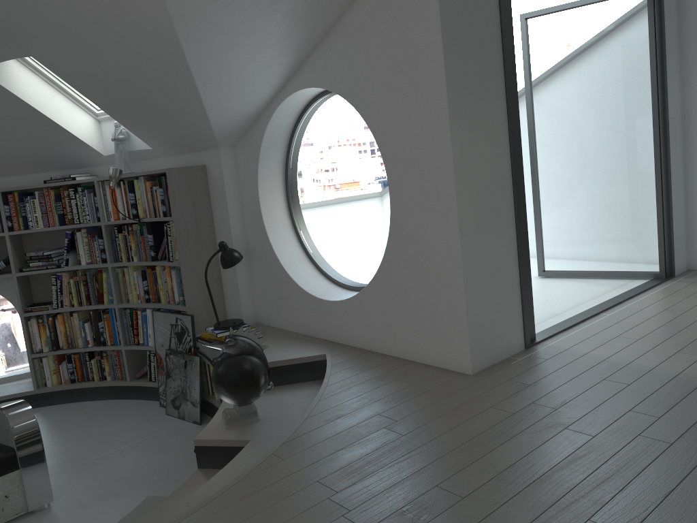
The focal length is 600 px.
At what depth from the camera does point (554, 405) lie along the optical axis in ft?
9.37

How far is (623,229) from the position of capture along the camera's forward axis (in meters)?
24.9

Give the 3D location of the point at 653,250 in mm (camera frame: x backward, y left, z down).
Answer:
(-24533, -12385, 307)

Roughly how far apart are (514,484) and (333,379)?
1.49 m

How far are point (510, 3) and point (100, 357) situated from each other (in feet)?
15.2

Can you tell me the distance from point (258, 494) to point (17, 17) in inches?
126

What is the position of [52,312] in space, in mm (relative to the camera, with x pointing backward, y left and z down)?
(-5564, 2728, 641)

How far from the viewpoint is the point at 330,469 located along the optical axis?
2490 mm

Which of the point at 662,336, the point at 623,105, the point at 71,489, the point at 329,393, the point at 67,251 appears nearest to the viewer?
the point at 329,393

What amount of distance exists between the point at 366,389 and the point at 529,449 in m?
1.06

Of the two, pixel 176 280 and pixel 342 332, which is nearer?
pixel 342 332

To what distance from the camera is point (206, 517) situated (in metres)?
2.24

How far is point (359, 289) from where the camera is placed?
4.40 metres

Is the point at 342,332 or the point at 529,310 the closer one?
the point at 529,310

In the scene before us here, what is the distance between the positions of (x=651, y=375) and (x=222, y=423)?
2.34 m

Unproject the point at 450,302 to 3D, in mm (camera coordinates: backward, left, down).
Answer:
(-3389, -572, 333)

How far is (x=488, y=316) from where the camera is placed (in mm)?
3446

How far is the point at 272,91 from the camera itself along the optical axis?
4.25 meters

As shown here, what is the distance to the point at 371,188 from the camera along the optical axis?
32.8 m

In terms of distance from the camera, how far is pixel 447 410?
9.61 feet

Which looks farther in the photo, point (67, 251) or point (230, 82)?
point (67, 251)

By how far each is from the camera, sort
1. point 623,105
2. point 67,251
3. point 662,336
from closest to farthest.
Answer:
point 662,336 → point 67,251 → point 623,105

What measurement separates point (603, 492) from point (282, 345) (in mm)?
2611
